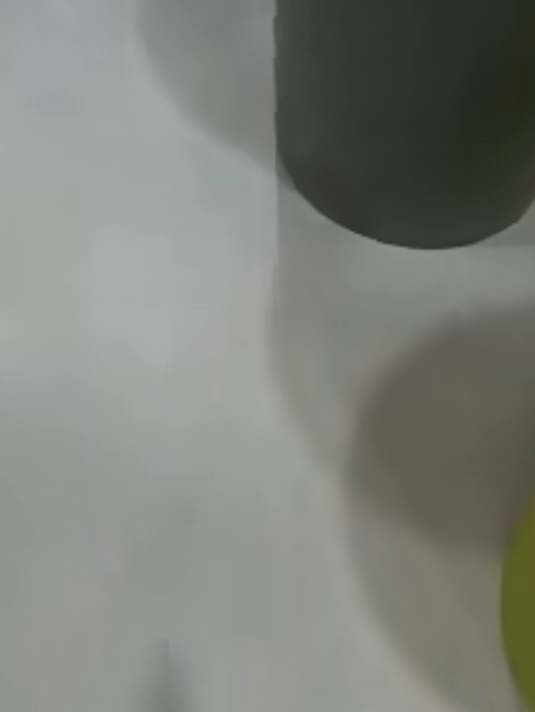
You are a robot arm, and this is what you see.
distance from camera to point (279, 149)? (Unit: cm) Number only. 56.4
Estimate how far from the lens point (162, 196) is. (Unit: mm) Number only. 547
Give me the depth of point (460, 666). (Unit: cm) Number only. 44.6
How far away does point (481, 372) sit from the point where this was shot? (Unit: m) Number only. 0.517
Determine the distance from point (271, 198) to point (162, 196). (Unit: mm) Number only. 58
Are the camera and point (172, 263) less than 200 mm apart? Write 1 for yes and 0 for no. 0
